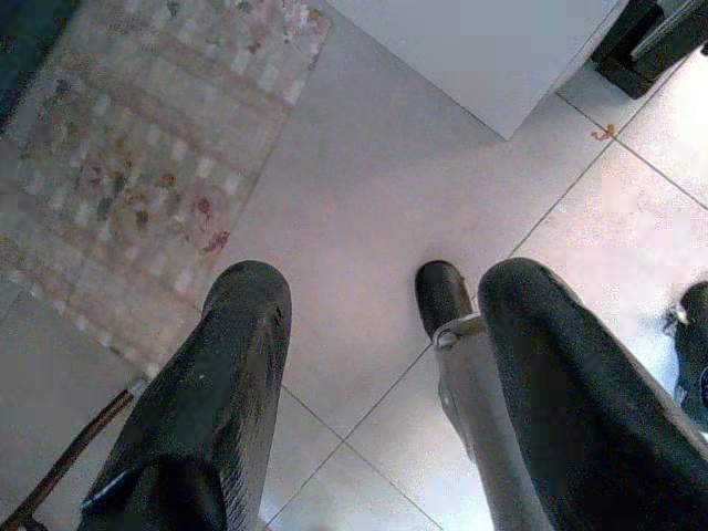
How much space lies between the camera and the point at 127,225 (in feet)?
2.319

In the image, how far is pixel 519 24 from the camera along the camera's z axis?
1.064 feet

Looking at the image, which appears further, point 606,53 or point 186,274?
point 186,274

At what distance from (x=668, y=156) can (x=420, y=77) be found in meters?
0.334

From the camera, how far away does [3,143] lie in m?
0.732

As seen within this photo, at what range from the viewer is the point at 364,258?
2.109 feet

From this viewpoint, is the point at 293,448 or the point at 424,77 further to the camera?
the point at 293,448

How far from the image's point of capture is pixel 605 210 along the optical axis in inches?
23.12

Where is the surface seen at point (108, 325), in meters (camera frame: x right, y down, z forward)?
(-0.403, 0.098, 0.728)

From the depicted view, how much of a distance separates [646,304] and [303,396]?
49.2 centimetres

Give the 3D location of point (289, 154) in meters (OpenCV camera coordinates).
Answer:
(-0.098, -0.161, 0.652)

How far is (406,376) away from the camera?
0.648 m

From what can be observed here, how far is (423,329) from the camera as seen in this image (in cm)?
63.8

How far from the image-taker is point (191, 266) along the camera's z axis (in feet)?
2.274

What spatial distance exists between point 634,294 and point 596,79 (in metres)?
0.284

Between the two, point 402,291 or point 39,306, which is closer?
point 402,291

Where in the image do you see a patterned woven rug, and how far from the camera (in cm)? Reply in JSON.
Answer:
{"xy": [133, 155], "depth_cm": 69.6}

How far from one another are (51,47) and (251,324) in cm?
85.9
